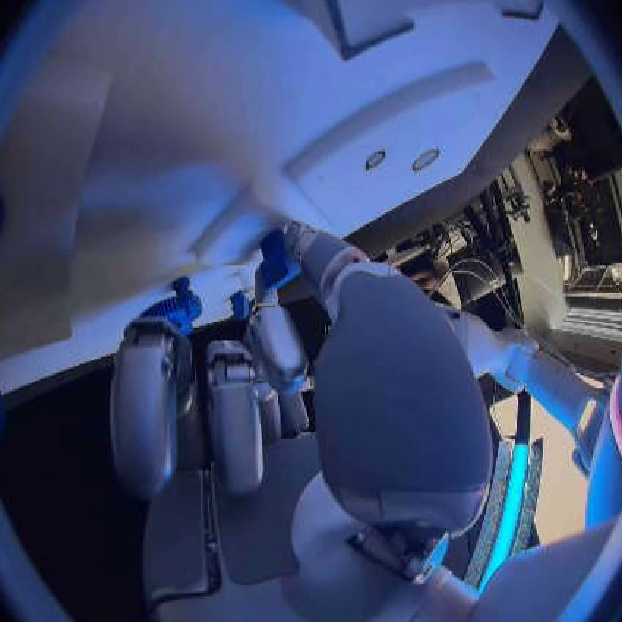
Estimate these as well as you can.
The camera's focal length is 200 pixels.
Question: need distance point (272, 176) to point (155, 188)
[cm]
Answer: 5

Question: Can you tell how far point (196, 277) is from the camera? [cm]
Answer: 14

Question: How much distance lies between point (212, 280) and point (196, 277), point to point? [cm]
Answer: 2

Question: Seen from the camera, which is farther off, point (155, 188) or point (272, 176)?
Answer: point (272, 176)

Question: Give me the range from the camera to point (271, 161). [cm]
Answer: 8

